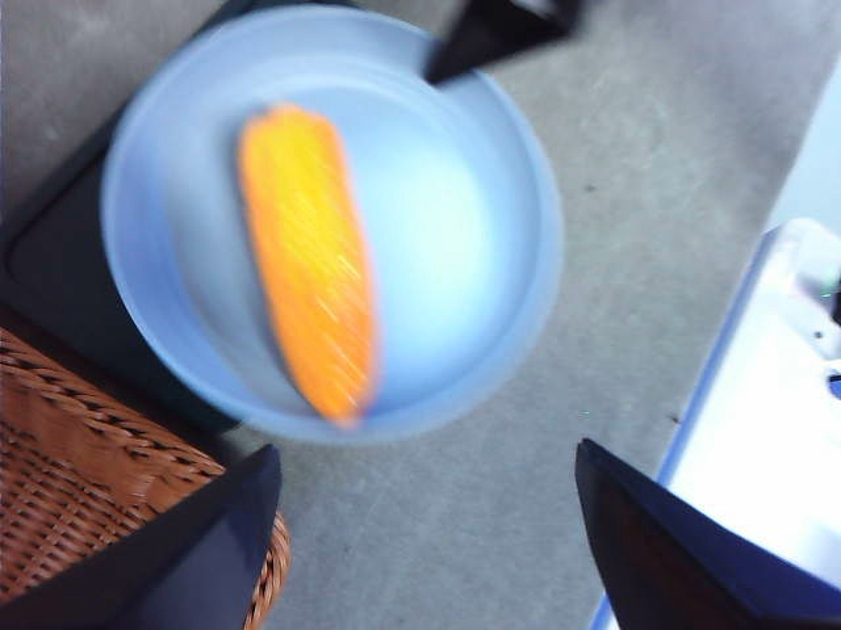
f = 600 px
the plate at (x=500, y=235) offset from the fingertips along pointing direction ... 20.9 centimetres
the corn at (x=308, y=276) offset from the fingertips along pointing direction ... 12.9 centimetres
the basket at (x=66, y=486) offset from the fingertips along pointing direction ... 14.0 centimetres
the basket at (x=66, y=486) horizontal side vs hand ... left
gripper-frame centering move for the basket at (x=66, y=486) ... 17.9 centimetres left, 11.0 centimetres down
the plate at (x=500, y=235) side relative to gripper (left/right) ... right
